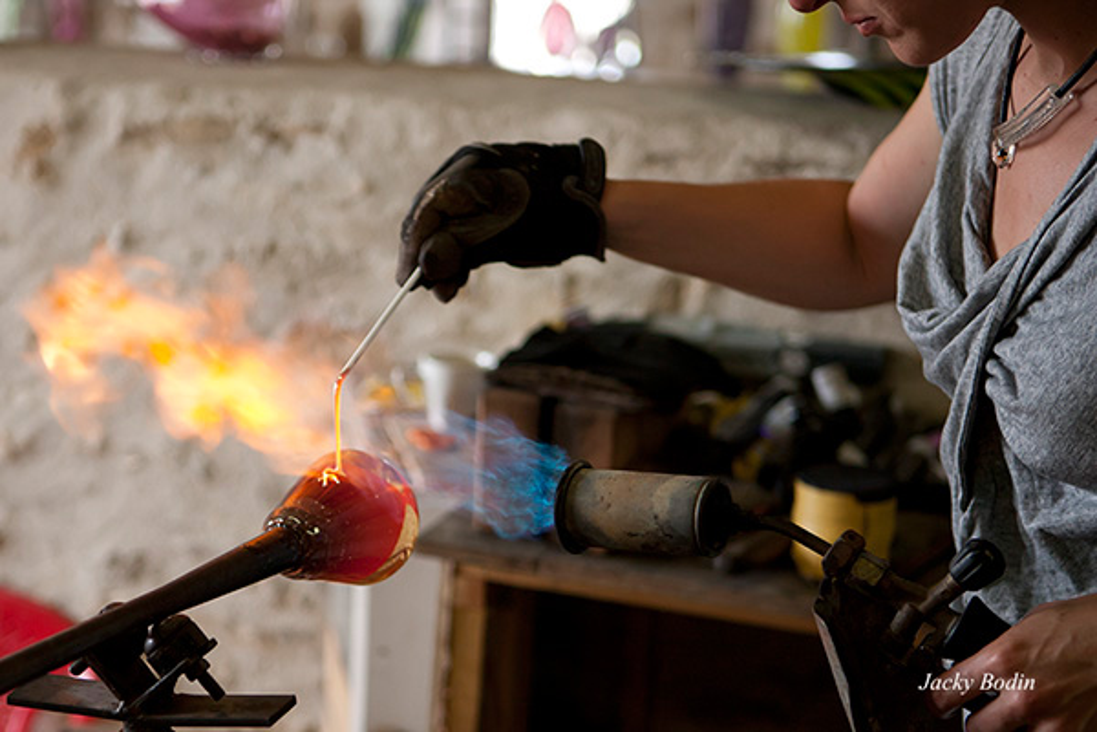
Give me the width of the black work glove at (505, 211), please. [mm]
94
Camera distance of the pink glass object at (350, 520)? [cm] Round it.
117
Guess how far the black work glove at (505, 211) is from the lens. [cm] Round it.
134
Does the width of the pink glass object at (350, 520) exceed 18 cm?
No.
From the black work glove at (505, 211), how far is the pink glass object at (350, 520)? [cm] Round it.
29
